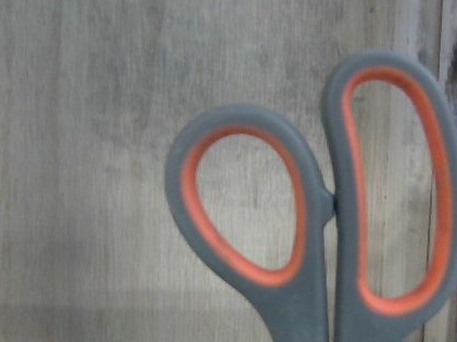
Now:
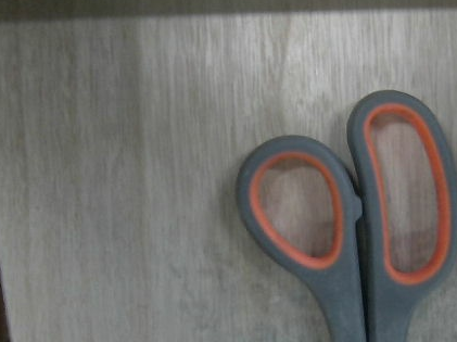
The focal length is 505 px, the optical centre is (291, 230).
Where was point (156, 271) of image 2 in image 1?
out of view
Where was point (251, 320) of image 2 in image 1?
[146, 39]
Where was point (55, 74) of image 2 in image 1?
out of view
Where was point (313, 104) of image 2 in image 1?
out of view
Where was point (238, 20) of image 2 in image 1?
out of view
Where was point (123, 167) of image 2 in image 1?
out of view
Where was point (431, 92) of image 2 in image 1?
out of view
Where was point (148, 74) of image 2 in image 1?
out of view
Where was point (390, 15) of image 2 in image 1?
out of view
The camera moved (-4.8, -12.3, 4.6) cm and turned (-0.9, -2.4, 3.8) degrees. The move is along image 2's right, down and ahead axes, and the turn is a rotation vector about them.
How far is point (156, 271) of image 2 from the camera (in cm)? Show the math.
Match in image 1: out of view, so can't triangulate
Depth by eye ≈ 18.7 cm
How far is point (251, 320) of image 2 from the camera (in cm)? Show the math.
Match in image 1: (146, 39)
Lens distortion: small
With the camera's turn undone = (146, 39) rotated by (0.9, 2.4, -3.8) degrees = (155, 41)
Disparity in y = 41 - 320 = -279 px
Pixels from centre = 41 - 230 = -189 px
Depth = (focal length * move down - pixels from centre * move ahead) / disparity = (505 * (-12.3) - (-189) * 4.6) / (-279) = (-6211.5 - (-869.4)) / (-279) = -5342.1 / (-279) = 19.1 cm
